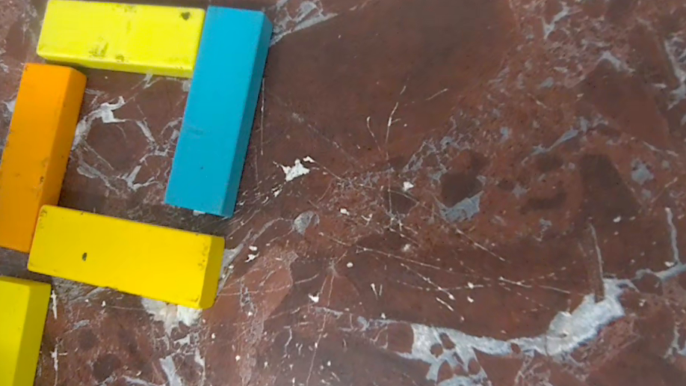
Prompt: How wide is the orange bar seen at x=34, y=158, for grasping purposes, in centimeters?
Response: To fit around the orange bar seen at x=34, y=158, the fingers should spread 3.2 centimeters.

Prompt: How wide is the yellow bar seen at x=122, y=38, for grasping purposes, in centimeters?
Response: To fit around the yellow bar seen at x=122, y=38, the fingers should spread 3.2 centimeters.

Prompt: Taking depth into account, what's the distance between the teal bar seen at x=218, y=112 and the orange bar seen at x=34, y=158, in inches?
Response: The distance from the teal bar seen at x=218, y=112 to the orange bar seen at x=34, y=158 is 3.9 inches.

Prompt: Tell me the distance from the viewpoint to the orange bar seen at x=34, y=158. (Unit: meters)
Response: The orange bar seen at x=34, y=158 lies at roughly 0.250 meters from the camera.

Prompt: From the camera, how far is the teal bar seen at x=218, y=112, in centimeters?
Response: The estimated depth of the teal bar seen at x=218, y=112 from the camera is 23.2 centimeters.

